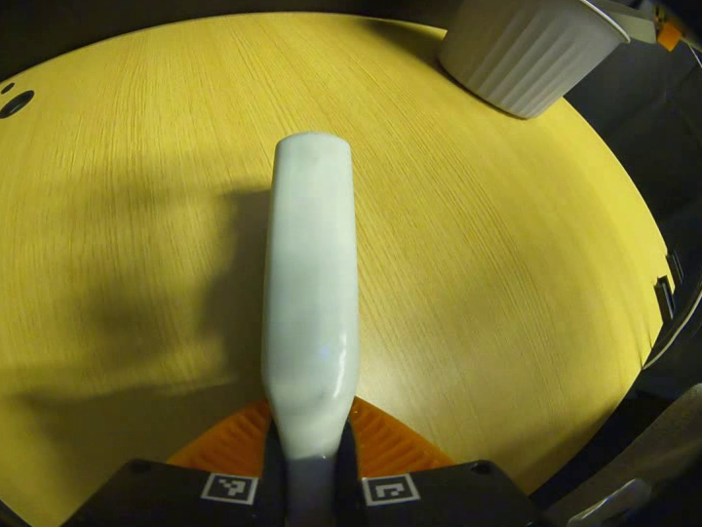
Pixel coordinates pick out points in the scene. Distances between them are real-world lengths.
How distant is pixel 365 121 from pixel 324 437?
233 mm

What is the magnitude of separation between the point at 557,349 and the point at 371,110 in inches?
10.43

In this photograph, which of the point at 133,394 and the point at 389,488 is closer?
the point at 389,488

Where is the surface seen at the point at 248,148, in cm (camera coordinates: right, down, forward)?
(-6.4, -8.4, 18.0)

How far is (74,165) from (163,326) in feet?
0.470

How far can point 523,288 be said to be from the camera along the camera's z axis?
20.9 centimetres

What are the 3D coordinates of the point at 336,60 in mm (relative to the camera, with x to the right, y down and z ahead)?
(-6, -227, 249)

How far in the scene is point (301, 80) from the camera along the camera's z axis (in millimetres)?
222

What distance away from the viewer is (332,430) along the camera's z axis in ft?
0.309

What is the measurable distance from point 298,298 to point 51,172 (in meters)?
0.204

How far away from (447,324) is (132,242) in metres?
0.189

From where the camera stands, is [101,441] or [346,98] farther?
[346,98]

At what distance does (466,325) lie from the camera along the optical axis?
0.183 m

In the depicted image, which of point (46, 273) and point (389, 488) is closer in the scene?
point (389, 488)

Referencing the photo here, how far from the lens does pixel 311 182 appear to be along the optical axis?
11.6 cm

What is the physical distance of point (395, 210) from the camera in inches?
7.74

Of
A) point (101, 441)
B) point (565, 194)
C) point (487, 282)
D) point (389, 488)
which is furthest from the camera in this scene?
point (565, 194)

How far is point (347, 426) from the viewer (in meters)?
0.106

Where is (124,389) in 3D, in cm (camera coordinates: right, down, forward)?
(-11.0, 7.4, 11.3)

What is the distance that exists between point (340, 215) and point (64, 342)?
0.528ft

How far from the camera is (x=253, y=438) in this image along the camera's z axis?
0.094 meters

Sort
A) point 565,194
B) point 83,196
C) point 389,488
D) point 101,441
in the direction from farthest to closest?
1. point 565,194
2. point 83,196
3. point 101,441
4. point 389,488

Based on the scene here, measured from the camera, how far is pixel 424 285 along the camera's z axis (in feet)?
0.603
